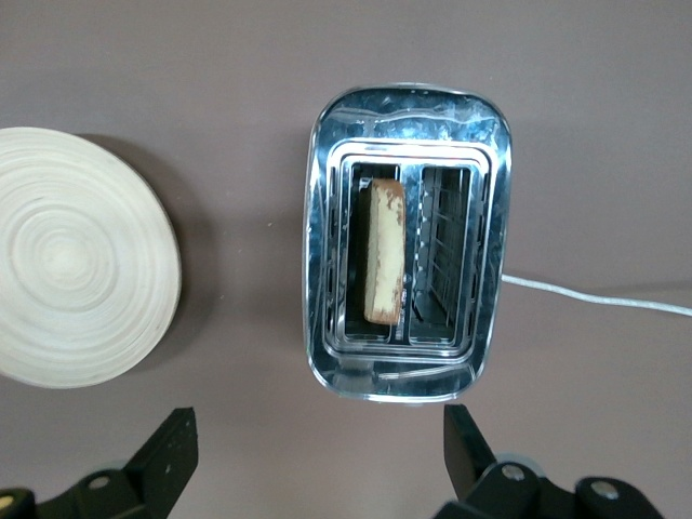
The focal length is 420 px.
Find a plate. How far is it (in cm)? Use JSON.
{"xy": [90, 258], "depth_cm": 49.5}
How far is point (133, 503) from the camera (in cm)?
9.4
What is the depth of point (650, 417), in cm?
53.8
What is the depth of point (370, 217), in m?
0.294
